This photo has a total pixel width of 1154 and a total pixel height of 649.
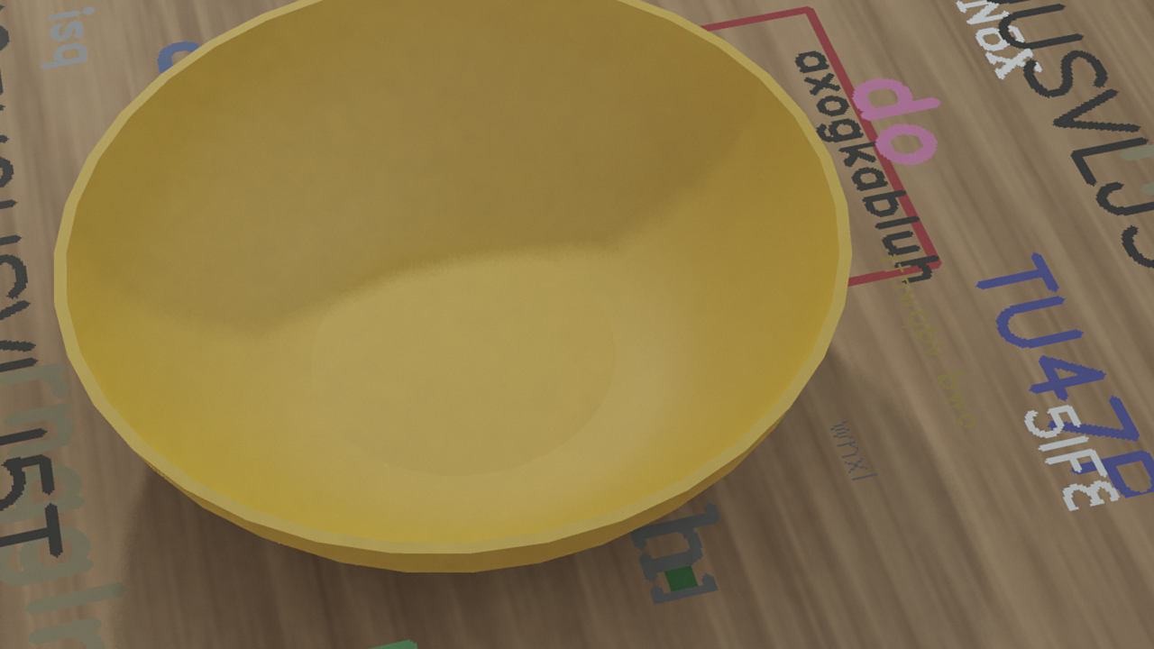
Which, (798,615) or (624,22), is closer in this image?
(798,615)

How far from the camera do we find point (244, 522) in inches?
19.09

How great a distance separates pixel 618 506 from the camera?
0.525m

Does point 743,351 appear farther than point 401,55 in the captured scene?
No

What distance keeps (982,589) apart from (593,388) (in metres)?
0.111

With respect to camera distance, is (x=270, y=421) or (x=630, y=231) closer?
(x=270, y=421)

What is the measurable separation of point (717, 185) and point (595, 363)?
5.9 cm

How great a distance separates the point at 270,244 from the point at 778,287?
5.42 inches

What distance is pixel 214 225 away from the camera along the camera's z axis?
58.4 centimetres

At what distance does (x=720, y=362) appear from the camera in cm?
55.8

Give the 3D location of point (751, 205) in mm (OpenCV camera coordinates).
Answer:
(46, -31, 576)

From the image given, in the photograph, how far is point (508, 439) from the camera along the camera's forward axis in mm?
555

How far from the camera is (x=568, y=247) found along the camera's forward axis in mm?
598

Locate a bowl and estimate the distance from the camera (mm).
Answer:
(453, 274), 593 mm

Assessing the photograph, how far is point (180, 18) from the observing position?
2.195 feet

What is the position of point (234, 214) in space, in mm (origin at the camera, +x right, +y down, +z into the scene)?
(-91, -29, 589)

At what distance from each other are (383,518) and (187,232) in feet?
0.330

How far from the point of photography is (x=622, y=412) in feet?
1.836
